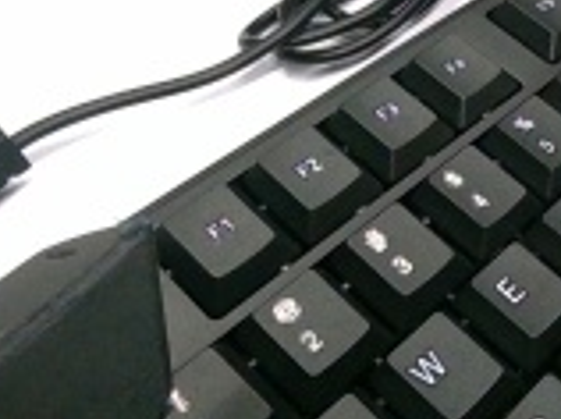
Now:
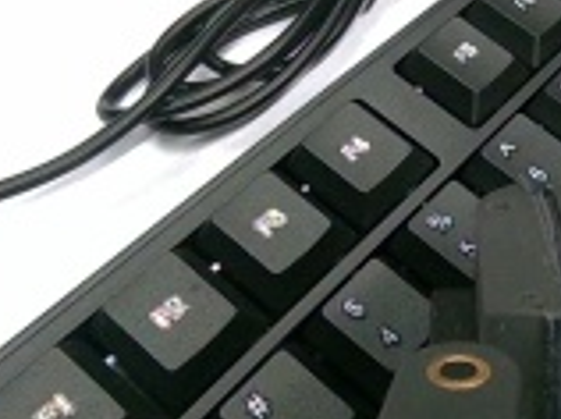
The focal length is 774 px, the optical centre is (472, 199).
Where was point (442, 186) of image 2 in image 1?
[527, 99]
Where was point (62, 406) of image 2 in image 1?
[226, 225]
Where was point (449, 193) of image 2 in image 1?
[532, 105]
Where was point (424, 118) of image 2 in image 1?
[510, 52]
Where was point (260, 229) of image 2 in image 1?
[380, 116]
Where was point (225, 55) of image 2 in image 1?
[341, 6]
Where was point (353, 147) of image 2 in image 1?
[454, 65]
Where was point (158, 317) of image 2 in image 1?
[300, 170]
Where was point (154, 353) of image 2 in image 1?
[297, 196]
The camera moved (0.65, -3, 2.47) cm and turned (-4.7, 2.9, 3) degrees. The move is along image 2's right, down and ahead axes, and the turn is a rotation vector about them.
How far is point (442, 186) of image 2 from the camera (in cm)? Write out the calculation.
Same point in image 1: (527, 99)
Lens distortion: small
With the camera's turn undone = (527, 99) rotated by (4.7, -2.9, -3) degrees = (481, 32)
Disparity in y = 32 - 186 = -154 px
Pixels from centre = 32 - 199 = -167 px
Depth = (focal length * move down - pixels from centre * move ahead) / disparity = (774 * (-3) - (-167) * 2.47) / (-154) = (-2322 - (-412.49)) / (-154) = -1909.51 / (-154) = 12.4 cm
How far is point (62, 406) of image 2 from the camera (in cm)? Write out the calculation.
Same point in image 1: (226, 225)
Lens distortion: small
With the camera's turn undone = (226, 225) rotated by (4.7, -2.9, -3) degrees = (182, 175)
Disparity in y = 175 - 406 = -231 px
Pixels from centre = 175 - 199 = -24 px
Depth = (focal length * move down - pixels from centre * move ahead) / disparity = (774 * (-3) - (-24) * 2.47) / (-231) = (-2322 - (-59.28)) / (-231) = -2262.72 / (-231) = 9.8 cm
